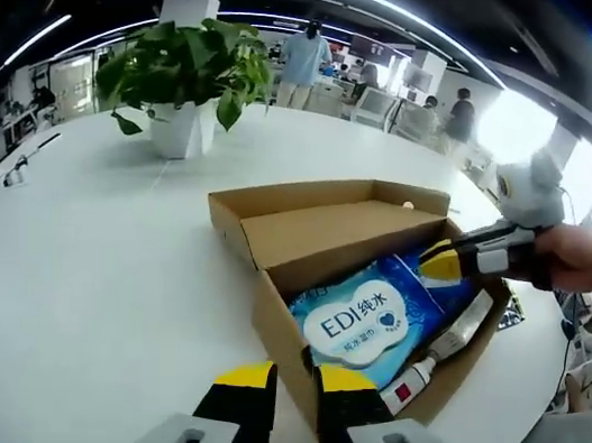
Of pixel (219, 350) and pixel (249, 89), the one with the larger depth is pixel (249, 89).
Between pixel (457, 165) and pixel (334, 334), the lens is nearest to pixel (334, 334).
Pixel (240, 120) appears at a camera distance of 27 inches.
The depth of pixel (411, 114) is 104 inches.
